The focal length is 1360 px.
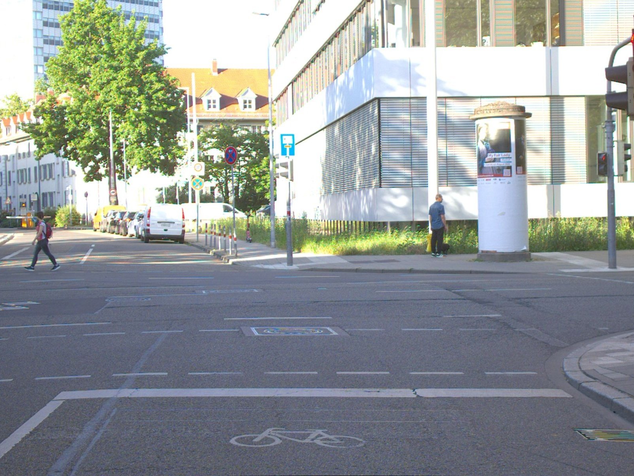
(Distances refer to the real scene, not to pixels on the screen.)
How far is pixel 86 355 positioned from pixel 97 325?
348 cm

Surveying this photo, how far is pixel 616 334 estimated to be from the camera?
1651cm

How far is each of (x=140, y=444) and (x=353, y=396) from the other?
2.80 metres

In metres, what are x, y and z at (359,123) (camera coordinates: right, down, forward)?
(1.74, -4.64, 55.56)

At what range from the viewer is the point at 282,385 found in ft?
39.5

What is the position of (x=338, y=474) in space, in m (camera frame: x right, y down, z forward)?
(0.13, 1.40, 8.10)

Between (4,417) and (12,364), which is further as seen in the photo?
(12,364)

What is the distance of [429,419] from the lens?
10.1m

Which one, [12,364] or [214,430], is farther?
[12,364]

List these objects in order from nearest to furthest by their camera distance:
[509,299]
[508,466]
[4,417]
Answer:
1. [508,466]
2. [4,417]
3. [509,299]

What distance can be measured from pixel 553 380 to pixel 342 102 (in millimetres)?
47931

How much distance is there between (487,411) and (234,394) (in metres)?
2.18

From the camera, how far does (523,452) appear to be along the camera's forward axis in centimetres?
887

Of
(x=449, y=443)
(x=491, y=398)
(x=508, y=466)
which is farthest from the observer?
(x=491, y=398)

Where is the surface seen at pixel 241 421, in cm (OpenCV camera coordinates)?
(-55, 134, 999)

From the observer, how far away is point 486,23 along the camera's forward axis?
52.1 m

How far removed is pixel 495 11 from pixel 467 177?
8.35 m

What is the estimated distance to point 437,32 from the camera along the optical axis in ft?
155

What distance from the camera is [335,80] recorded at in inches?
2528

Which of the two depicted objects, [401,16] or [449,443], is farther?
[401,16]

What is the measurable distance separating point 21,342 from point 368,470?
29.4ft

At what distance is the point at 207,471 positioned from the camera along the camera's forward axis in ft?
26.6

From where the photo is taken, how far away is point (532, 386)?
12103 millimetres
